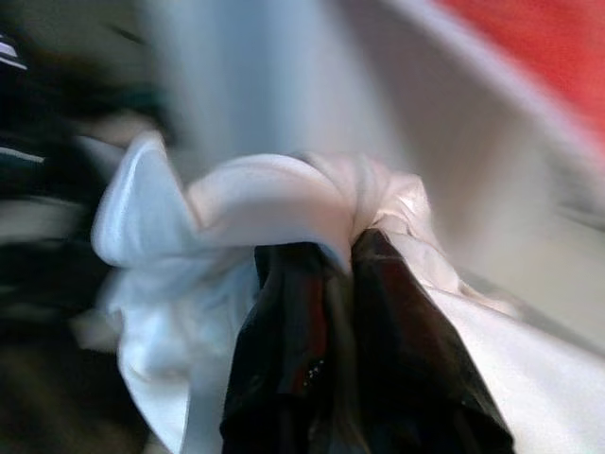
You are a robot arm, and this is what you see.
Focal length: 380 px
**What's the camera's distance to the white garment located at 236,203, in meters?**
~0.089 meters.

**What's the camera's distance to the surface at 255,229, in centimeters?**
~8.2 centimeters.

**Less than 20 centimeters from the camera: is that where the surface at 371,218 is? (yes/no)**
Yes.

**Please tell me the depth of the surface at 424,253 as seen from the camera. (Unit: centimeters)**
~10.4 centimeters.

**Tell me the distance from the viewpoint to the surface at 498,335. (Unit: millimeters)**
~90 millimeters.

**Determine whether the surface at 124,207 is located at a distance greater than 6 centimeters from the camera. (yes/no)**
Yes.

